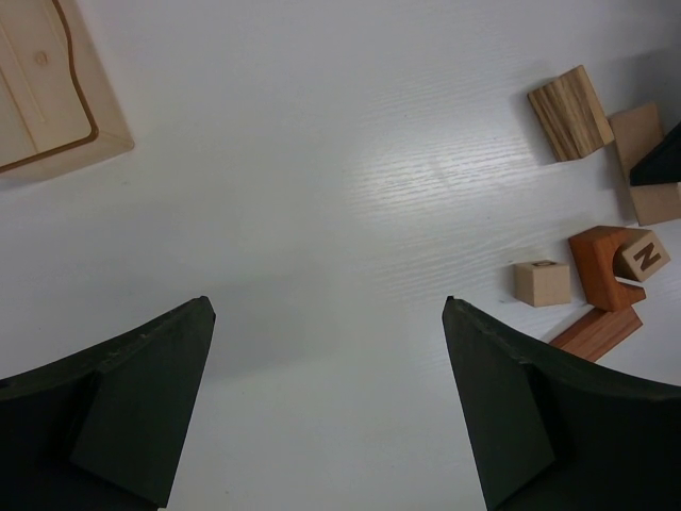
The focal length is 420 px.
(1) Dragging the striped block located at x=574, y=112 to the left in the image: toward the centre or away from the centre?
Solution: Toward the centre
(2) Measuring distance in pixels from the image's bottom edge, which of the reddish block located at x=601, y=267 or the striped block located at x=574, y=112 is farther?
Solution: The striped block
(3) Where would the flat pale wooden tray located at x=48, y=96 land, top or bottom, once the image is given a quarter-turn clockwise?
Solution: Top
